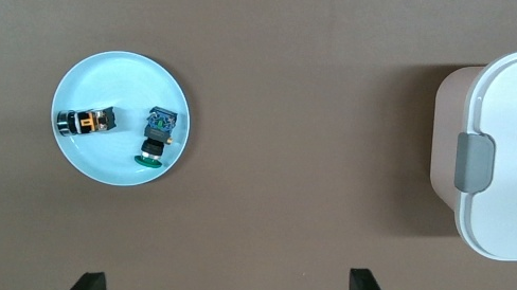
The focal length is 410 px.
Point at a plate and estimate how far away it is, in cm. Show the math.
Pixel: (124, 80)
Endpoints: (51, 119), (189, 119)
Span in pixels = 189 - 51 = 138 px
True span ≈ 18.5 cm
Distance from the camera = focal length · true span / span in pixels = 410 · 18.5 / 138 = 55.0 cm
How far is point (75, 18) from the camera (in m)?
0.547
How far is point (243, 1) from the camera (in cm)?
54.8
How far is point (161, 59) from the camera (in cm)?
56.0
